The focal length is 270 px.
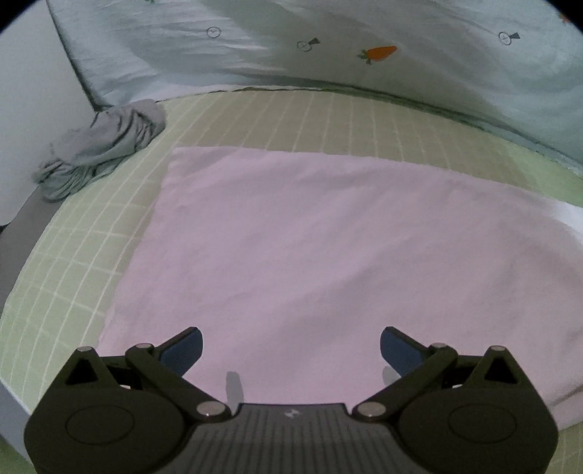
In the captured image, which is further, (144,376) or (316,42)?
(316,42)

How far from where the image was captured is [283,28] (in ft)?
1.175

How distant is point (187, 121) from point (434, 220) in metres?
0.423

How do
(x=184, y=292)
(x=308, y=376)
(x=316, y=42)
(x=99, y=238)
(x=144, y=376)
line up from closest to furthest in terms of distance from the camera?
(x=144, y=376), (x=308, y=376), (x=184, y=292), (x=99, y=238), (x=316, y=42)

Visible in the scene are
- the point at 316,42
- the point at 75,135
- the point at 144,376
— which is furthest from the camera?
the point at 316,42

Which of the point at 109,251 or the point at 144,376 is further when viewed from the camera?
the point at 109,251

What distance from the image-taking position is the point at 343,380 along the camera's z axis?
18.8cm

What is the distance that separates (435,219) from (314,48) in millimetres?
381

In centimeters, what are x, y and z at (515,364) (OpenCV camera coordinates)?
(7.9, 3.6, 6.6)

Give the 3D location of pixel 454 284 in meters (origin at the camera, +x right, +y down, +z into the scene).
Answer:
(0.154, 0.021, 0.223)

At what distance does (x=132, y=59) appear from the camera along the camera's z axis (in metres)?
0.429

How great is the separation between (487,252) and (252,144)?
32.9cm

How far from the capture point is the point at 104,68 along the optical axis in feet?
1.376

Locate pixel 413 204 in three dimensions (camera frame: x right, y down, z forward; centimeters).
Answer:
(13.4, -6.3, 27.2)

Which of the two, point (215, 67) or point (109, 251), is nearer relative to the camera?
point (109, 251)

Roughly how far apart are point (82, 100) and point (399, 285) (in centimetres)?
77.1

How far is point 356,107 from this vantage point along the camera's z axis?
1.392 feet

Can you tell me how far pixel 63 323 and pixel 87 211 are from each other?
0.564ft

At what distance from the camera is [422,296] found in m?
0.221

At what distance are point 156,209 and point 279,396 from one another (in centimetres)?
24.9

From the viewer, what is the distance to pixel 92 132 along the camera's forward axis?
32.6 cm

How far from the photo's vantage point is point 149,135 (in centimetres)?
38.7

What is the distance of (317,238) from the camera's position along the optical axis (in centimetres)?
25.9
